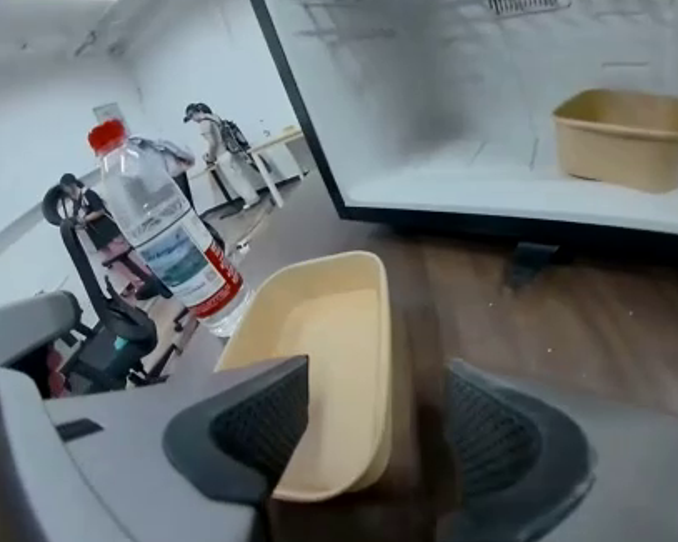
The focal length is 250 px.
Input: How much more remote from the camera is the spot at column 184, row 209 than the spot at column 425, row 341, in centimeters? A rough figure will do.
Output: 3
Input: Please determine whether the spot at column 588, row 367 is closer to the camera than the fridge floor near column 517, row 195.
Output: yep
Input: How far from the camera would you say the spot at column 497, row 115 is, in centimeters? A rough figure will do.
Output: 26
